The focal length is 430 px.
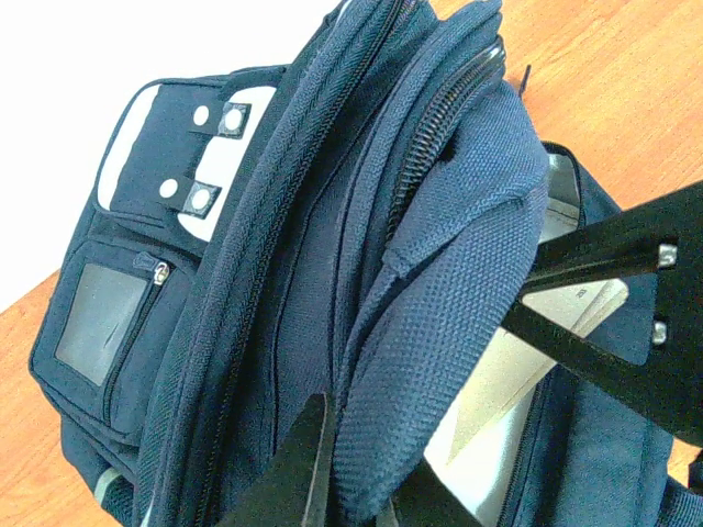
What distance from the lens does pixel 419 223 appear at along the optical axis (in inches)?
3.81

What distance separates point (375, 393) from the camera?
0.080 m

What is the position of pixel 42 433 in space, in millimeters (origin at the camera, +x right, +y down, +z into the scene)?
(-291, 160, 405)

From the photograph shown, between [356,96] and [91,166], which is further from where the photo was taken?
[91,166]

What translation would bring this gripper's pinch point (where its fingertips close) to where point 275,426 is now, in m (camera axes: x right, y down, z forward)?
(-0.025, 0.019, 0.046)

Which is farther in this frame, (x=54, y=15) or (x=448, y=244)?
(x=54, y=15)

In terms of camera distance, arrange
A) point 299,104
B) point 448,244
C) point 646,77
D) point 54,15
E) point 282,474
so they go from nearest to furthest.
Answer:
1. point 282,474
2. point 448,244
3. point 299,104
4. point 54,15
5. point 646,77

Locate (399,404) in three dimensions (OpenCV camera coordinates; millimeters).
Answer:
(9, 24, 76)

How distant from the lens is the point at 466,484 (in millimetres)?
260

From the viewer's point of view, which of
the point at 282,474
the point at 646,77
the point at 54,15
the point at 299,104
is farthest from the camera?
the point at 646,77

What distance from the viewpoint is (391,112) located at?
0.370 feet

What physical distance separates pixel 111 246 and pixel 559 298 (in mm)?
335

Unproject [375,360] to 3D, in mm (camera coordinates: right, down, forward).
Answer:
(6, 19, 85)

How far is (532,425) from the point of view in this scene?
0.263m

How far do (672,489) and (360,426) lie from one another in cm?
25.4

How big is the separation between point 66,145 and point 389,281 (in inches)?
17.02

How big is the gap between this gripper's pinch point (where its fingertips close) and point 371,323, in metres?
0.022

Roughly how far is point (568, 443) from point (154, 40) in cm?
46.1

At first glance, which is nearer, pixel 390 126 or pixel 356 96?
pixel 390 126

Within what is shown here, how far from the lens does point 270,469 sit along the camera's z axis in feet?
0.205

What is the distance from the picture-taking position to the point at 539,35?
0.469 meters

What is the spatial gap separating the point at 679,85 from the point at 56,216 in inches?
25.00

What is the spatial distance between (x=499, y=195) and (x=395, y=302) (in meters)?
0.033

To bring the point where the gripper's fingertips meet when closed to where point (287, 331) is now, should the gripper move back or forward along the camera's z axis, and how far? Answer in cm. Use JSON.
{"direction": "forward", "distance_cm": 5.0}

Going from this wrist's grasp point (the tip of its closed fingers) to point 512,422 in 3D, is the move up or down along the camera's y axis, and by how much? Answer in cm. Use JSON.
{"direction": "down", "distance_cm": 6.4}

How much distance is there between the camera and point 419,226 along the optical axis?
0.315ft

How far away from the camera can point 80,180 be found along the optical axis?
43.8 cm
